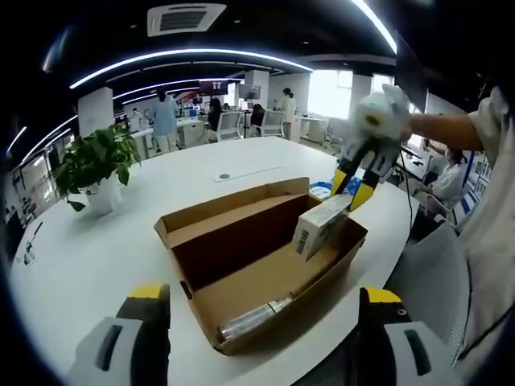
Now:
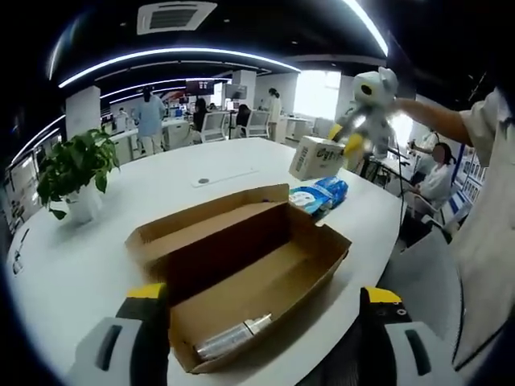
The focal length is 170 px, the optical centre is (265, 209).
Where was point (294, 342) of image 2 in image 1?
[314, 324]
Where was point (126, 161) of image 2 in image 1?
[143, 158]
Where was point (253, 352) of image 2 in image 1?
[275, 334]
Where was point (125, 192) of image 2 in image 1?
[146, 186]
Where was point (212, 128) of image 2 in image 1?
[228, 127]
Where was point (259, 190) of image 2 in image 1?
[280, 183]
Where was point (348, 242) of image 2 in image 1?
[365, 231]
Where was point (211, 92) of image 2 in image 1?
[225, 93]
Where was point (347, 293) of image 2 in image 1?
[366, 278]
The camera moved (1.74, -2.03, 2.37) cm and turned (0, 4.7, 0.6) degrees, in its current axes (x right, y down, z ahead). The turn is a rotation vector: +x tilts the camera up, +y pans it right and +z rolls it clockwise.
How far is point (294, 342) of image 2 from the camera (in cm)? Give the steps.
Same point in image 1: (314, 324)
Lens distortion: too large to triangulate
Depth by eye ≈ 19.3 cm
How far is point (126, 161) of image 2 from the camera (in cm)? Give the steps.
Same point in image 1: (143, 158)
Lens distortion: too large to triangulate
Depth by eye ≈ 212.2 cm
